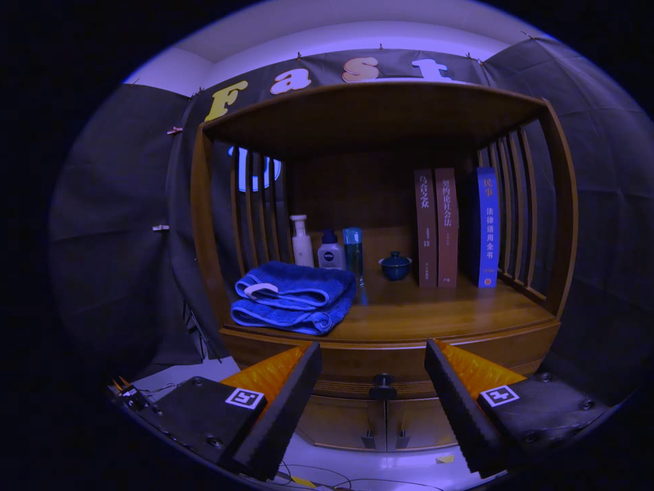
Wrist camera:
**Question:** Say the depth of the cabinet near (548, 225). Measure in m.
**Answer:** 0.520

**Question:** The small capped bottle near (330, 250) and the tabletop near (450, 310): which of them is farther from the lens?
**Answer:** small capped bottle

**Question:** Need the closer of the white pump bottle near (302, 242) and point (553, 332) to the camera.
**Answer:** point (553, 332)

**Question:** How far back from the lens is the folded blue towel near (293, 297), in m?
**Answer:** 0.327

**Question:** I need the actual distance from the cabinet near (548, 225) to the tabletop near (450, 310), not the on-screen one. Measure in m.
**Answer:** 0.701

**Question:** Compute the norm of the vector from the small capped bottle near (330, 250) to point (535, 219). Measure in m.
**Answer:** 0.429

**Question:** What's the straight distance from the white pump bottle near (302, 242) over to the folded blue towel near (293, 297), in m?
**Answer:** 0.201

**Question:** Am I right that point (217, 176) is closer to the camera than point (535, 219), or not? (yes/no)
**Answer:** No.

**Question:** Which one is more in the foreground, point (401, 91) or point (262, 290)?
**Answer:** point (401, 91)

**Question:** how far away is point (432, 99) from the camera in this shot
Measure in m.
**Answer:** 0.228

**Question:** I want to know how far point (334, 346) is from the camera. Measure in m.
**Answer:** 0.263

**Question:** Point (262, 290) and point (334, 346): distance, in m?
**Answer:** 0.147

